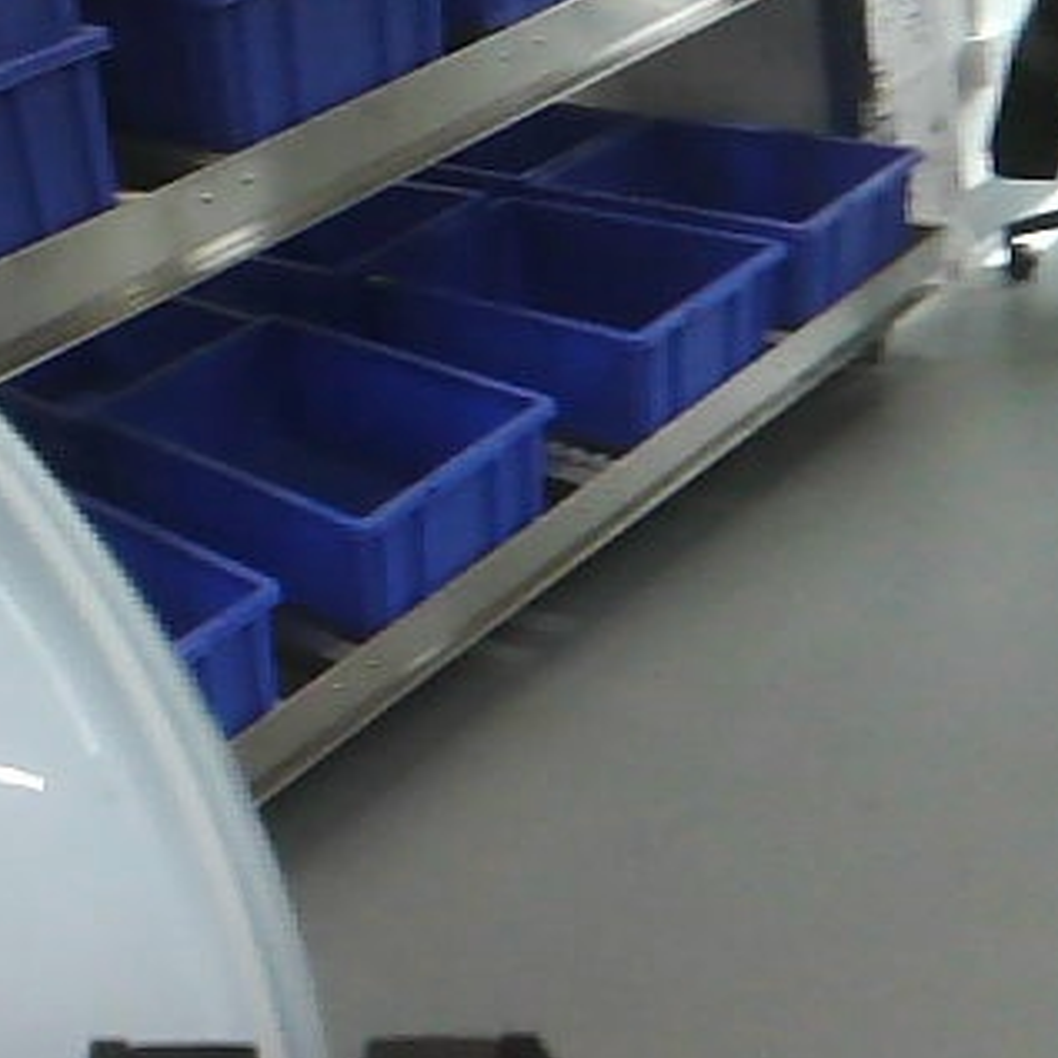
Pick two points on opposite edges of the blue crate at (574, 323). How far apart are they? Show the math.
Real span: about 58.7 cm
Opposite edges: (375, 287), (752, 356)
Span in the image = sqrt((752 - 375)^2 + (356 - 287)^2) = 383 px
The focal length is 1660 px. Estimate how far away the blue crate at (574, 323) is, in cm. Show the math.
Depth = focal length * real span / span in the image = 1660 * 58.7 / 383 = 254.4 cm
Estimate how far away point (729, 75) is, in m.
3.124
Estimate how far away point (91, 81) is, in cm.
160.9
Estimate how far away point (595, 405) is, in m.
2.420
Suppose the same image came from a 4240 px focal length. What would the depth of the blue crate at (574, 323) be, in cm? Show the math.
Depth = focal length * real span / span in the image = 4240 * 58.7 / 383 = 649.8 cm
